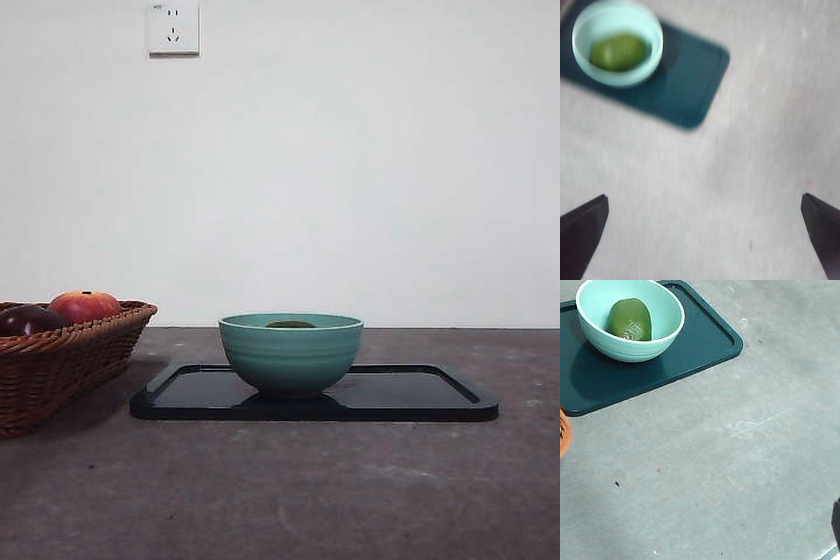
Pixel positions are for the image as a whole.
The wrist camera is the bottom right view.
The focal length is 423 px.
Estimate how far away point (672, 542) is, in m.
0.369
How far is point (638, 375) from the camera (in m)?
0.483
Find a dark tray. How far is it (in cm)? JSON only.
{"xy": [691, 349], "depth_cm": 53.3}
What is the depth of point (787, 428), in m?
0.488
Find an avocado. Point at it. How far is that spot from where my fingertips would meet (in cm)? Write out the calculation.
Where the fingertips would meet: at (681, 512), depth ≈ 12.3 cm
Avocado: at (629, 319), depth ≈ 47.0 cm
Ahead = object depth − fingertip depth = 47.0 − 12.3 = 34.7 cm
Right of the fingertips ≈ -5.5 cm
Down from the fingertips ≈ -13.1 cm
Straight-line distance = √(ahead² + right² + down²) = √(34.7² + (-5.5)² + (-13.1)²) = 37.5 cm
